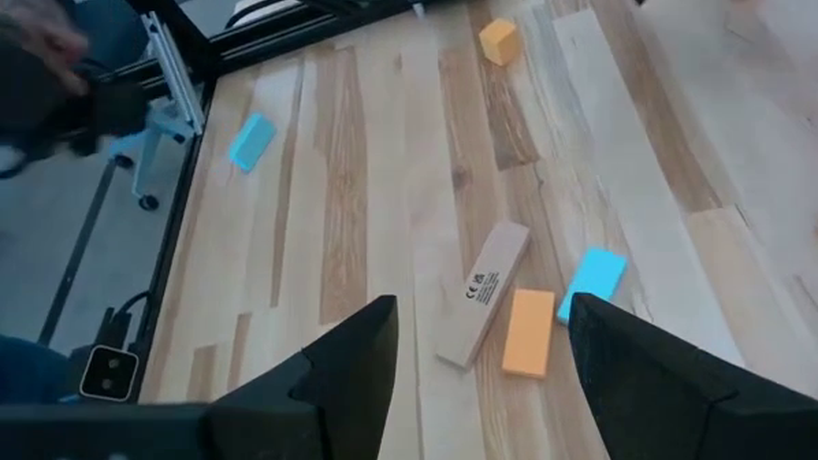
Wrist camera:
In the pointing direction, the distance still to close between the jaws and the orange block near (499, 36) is 16.0 inches.
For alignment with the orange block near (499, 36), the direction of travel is right.
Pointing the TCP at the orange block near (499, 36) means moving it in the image up.
